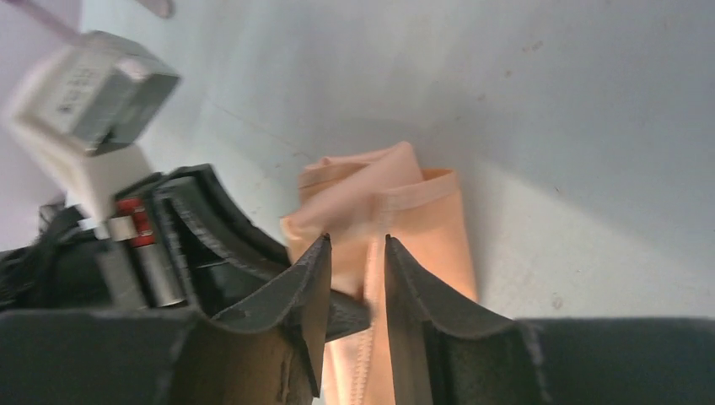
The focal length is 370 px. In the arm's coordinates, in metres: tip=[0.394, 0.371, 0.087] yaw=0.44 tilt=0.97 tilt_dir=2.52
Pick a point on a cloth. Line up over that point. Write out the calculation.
Cloth: pixel (371, 197)
Spot straight below the gripper: (424, 224)
Gap right in the image ≈ -0.007 m
Gap up in the image ≈ 0.016 m
Image right, in the arm's axes = (cos(yaw), sin(yaw)) = (cos(0.44), sin(0.44)) = (0.905, 0.426)
Image up, in the arm's axes = (-sin(yaw), cos(yaw)) = (-0.426, 0.905)
Move = gap right × image right + gap up × image up = -0.007 × (0.905, 0.426) + 0.016 × (-0.426, 0.905) = (-0.013, 0.011) m
Target = tip + move = (0.394, 0.371) + (-0.013, 0.011) = (0.381, 0.382) m
Distance to move = √((-0.013)² + 0.011²) = 0.017 m
Lined up before the move (within 0.02 m)? 0.017 < 0.02, so yes
